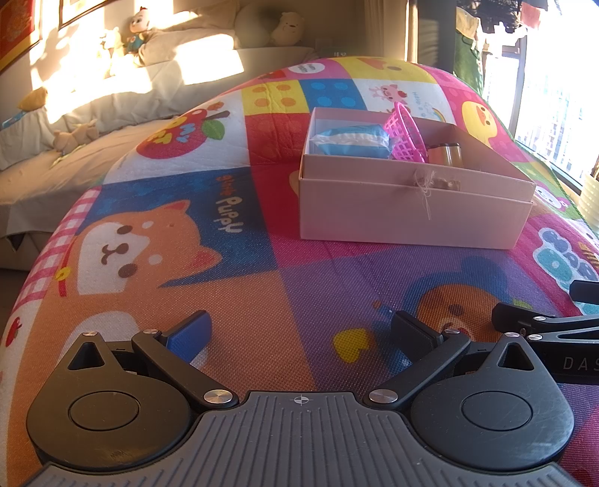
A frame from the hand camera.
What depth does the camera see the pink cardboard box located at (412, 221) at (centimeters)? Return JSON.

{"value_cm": 19.6}

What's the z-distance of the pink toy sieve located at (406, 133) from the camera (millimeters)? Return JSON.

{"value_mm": 246}

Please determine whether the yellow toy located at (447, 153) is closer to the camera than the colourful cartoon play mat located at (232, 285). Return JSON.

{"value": false}

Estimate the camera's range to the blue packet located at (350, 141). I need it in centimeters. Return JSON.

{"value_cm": 23.8}

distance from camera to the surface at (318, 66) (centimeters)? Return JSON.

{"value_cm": 46.4}

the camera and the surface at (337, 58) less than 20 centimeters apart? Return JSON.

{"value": false}

